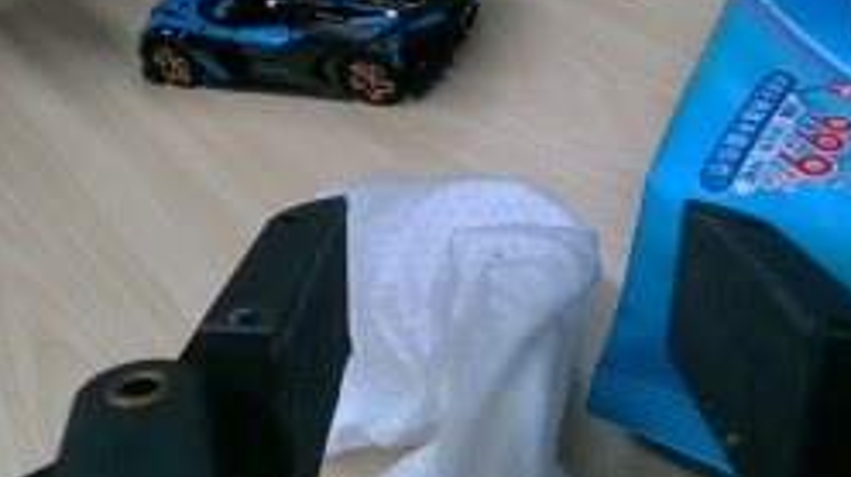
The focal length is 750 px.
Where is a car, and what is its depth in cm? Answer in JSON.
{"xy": [313, 8], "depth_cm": 26.6}
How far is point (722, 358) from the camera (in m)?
0.086
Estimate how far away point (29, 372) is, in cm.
21.5
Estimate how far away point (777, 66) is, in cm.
15.2
